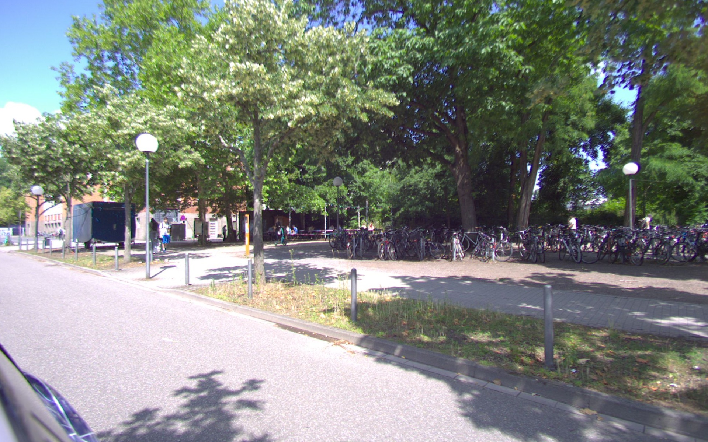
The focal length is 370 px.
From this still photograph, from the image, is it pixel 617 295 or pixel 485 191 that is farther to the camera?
pixel 485 191

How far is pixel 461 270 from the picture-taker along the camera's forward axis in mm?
10341

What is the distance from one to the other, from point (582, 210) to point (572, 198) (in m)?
1.40

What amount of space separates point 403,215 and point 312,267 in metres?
22.0

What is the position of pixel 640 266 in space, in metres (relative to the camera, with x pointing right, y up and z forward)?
(8.16, -1.28, 10.28)

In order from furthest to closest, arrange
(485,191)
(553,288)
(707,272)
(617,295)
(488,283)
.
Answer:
(485,191) → (707,272) → (488,283) → (553,288) → (617,295)

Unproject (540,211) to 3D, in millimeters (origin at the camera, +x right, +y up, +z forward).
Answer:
(19897, 856, 38092)

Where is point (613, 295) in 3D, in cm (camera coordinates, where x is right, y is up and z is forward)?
(483, -135, 671)

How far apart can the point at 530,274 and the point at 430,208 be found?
22.2 m

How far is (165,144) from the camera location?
14639mm

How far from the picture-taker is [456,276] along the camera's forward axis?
31.0ft

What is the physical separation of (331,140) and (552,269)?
6.95 meters

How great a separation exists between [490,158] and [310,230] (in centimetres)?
1634

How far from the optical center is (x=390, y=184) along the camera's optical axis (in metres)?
33.4

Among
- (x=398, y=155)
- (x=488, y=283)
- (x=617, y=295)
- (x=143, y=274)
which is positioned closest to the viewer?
(x=617, y=295)

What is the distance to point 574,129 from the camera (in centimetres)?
2120

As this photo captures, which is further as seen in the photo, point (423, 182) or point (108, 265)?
point (423, 182)

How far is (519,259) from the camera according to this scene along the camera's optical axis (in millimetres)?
12974

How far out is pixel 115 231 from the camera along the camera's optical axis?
78.9 feet

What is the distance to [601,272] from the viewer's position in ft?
29.9

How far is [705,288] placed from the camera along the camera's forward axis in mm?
7174

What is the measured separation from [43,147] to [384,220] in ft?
82.2

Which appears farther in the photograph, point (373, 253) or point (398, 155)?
point (398, 155)
